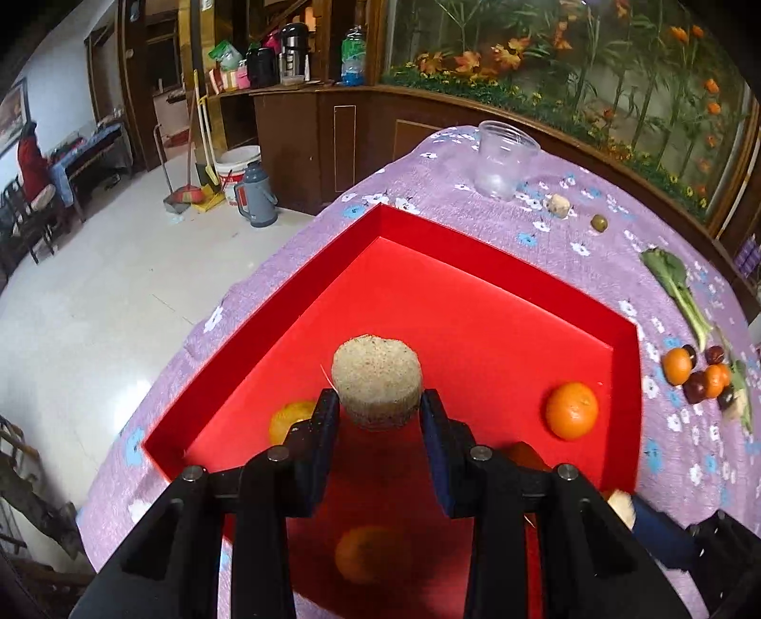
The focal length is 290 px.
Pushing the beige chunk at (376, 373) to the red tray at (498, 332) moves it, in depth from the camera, farther
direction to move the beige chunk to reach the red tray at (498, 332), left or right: right
